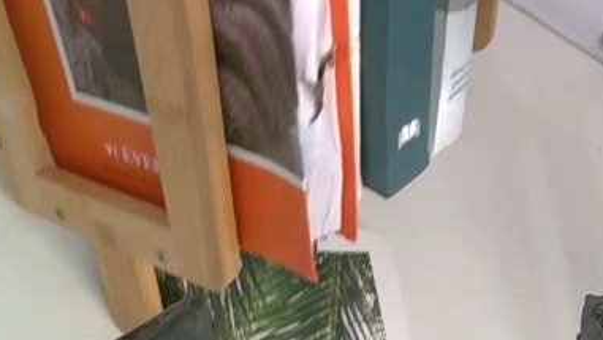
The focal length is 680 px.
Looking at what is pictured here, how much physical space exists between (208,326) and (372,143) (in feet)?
0.685

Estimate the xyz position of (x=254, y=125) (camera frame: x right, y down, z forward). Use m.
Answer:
(-0.017, -0.017, 0.278)

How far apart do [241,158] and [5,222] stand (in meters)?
0.171

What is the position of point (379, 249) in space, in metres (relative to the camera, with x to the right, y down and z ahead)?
(0.058, 0.058, 0.495)

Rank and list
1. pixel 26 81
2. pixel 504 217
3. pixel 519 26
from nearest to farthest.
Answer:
1. pixel 26 81
2. pixel 504 217
3. pixel 519 26

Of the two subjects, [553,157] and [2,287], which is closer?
[2,287]

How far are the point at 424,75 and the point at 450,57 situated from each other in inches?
1.10

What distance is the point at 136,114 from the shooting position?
324 millimetres

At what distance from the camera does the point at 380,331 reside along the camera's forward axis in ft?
1.515

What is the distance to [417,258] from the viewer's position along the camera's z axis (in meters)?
0.569

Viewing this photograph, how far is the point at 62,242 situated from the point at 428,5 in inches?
9.54

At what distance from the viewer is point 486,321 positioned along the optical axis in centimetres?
58.6

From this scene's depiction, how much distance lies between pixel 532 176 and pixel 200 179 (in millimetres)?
531

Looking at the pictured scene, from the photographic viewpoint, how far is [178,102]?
277 millimetres

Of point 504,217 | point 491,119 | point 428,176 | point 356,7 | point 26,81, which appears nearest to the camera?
point 356,7

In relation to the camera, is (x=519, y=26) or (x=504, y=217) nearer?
(x=504, y=217)

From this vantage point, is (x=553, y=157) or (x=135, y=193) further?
(x=553, y=157)

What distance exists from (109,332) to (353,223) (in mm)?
172

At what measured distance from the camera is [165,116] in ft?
0.935

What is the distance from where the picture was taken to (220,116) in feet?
0.928

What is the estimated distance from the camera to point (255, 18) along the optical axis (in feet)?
0.819

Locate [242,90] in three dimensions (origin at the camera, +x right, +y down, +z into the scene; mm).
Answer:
(-21, -30, 273)

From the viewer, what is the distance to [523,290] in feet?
2.088
